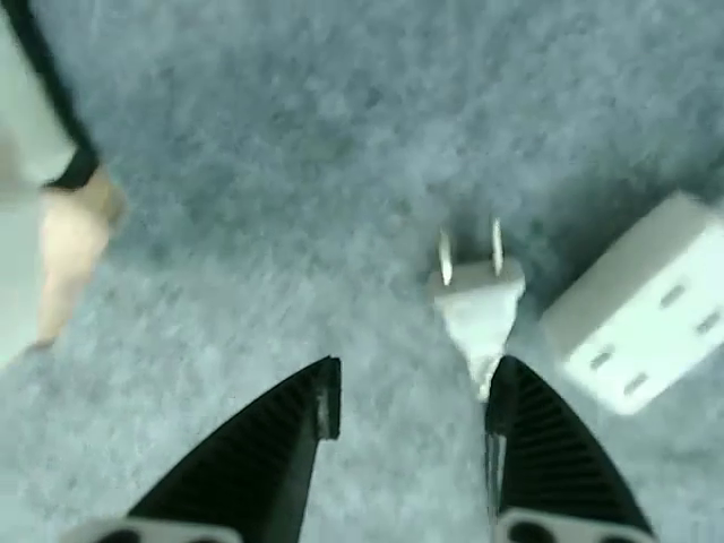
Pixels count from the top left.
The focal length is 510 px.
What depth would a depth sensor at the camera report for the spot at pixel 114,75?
Approximately 4.8 inches.
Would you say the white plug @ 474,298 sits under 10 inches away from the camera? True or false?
True.
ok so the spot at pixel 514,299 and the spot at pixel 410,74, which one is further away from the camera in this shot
The spot at pixel 514,299.
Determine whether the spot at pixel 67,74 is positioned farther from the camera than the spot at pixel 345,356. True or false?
False.
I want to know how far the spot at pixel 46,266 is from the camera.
Approximately 5.6 inches.
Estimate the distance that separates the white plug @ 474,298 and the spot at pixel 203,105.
Approximately 3.4 inches.
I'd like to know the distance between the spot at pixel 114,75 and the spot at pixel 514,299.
Approximately 4.6 inches.
